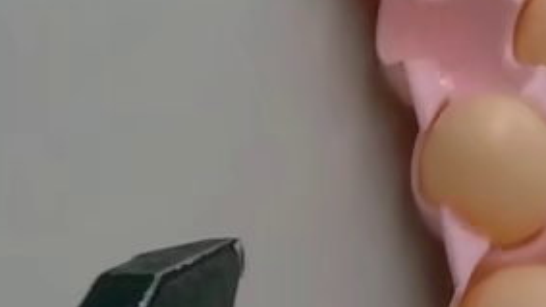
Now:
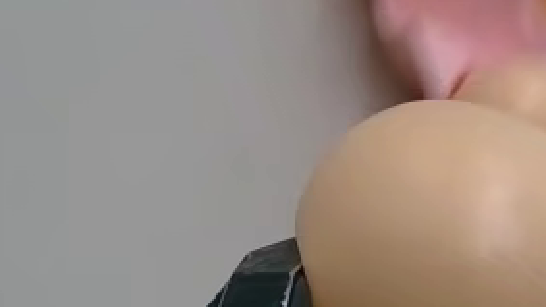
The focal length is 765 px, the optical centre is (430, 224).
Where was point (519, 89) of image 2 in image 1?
[492, 118]
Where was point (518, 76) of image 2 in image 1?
[491, 107]
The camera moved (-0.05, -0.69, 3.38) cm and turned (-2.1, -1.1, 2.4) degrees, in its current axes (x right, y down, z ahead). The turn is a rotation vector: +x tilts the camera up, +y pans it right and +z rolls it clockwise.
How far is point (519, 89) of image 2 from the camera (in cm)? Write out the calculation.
Match in image 1: (492, 118)
Lens distortion: small
With the camera's turn undone = (492, 118) rotated by (2.1, 1.1, -2.4) degrees = (502, 86)
Parallax in x = 502 - 519 = -17 px
Pixels from centre = 502 - 430 = 72 px
Depth = (focal length · move right - pixels from centre · move ahead) / parallax = (765 · (-0.05) - 72 · 3.38) / (-17) = (-38.25 - 243.36) / (-17) = -281.61 / (-17) = 16.6 cm
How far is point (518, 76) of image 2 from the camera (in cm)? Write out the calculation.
Match in image 1: (491, 107)
Lens distortion: small
With the camera's turn undone = (491, 107) rotated by (2.1, 1.1, -2.4) degrees = (501, 75)
Parallax in x = 501 - 518 = -17 px
Pixels from centre = 501 - 430 = 71 px
Depth = (focal length · move right - pixels from centre · move ahead) / parallax = (765 · (-0.05) - 71 · 3.38) / (-17) = (-38.25 - 239.98) / (-17) = -278.23 / (-17) = 16.4 cm
